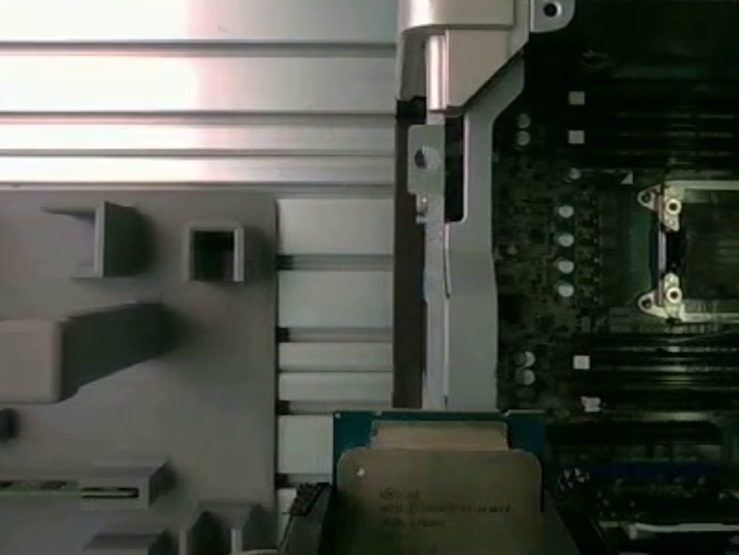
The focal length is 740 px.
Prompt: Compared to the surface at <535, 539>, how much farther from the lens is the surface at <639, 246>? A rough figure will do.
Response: 23 cm

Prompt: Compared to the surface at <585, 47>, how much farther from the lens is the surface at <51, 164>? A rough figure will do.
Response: 8 cm

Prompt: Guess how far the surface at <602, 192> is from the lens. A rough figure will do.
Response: 38 cm

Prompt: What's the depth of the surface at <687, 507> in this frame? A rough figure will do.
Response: 34 cm

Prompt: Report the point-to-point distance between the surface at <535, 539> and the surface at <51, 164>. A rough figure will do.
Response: 35 cm

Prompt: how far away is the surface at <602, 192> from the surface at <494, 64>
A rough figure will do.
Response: 17 cm

